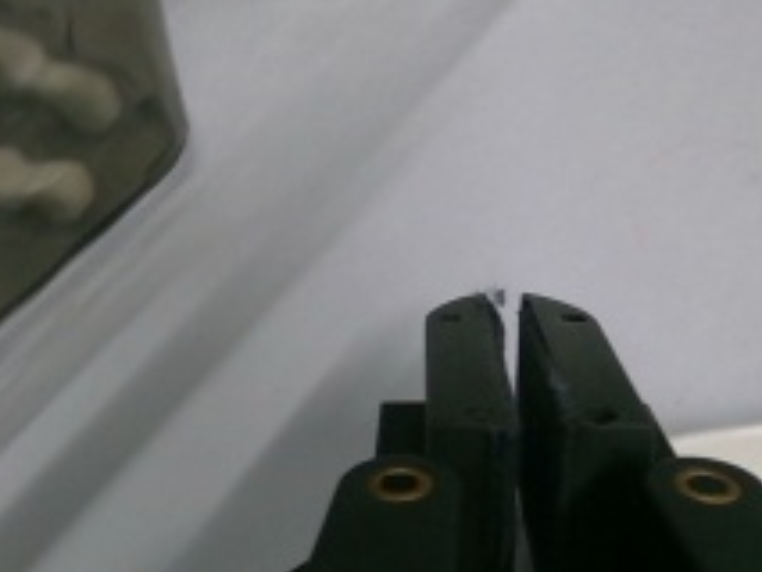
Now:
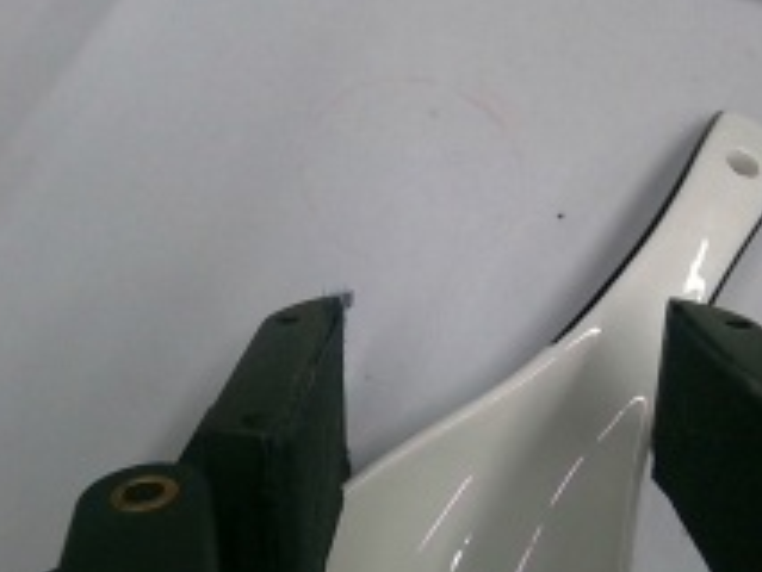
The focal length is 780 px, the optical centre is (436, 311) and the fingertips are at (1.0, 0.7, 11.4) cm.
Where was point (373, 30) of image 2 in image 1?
[704, 93]
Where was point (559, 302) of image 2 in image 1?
out of view
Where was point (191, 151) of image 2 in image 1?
[541, 170]
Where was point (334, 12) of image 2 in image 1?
[670, 71]
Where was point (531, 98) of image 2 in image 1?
out of view
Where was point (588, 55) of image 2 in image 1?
out of view
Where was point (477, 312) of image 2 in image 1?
out of view
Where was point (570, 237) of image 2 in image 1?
out of view
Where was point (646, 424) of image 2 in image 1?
out of view
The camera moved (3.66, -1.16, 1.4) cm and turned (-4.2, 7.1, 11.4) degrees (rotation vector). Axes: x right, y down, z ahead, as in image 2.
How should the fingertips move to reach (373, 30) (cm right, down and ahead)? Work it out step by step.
In image 1: (704, 93)
Lens distortion: small
With the camera's turn undone = (704, 93) rotated by (4.2, -7.1, -11.4) degrees = (553, -1)
Disparity in x = 553 − 373 = 180 px
Pixels from centre = 553 − 436 = 117 px
Depth = (focal length × move right − pixels from centre × move ahead) ÷ disparity = (780 × 3.66 − 117 × 1.4) ÷ 180 = (2854.8 − 163.8) ÷ 180 = 2691 ÷ 180 = 14.9 cm
Right of the camera = (x − centre x) × depth ÷ focal length = (373 − 436) × 14.9 ÷ 780 = -1.2 cm
Down from the camera = (y − centre y) × depth ÷ focal length = (30 − 311) × 14.9 ÷ 780 = -5.4 cm
From the fingertips = (right, down, depth) − fingertips = (-1.2, -5.4, 14.9) − (1.0, 0.7, 11.4) = (-2.2, -6.1, 3.5) cm
Between the fingers? no
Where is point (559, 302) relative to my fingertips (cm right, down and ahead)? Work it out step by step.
In image 1: out of view, so can't triangulate
Depth by eye ≈ 13.2 cm
Right of the camera = (x − centre x) × depth ÷ focal length = (559 − 436) × 13.2 ÷ 780 = 2.1 cm
Down from the camera = (y − centre y) × depth ÷ focal length = (302 − 311) × 13.2 ÷ 780 = -0.2 cm
From the fingertips = (right, down, depth) − fingertips = (2.1, -0.2, 13.2) − (1.0, 0.7, 11.4) = (1.1, -0.9, 1.8) cm
Between the fingers? no
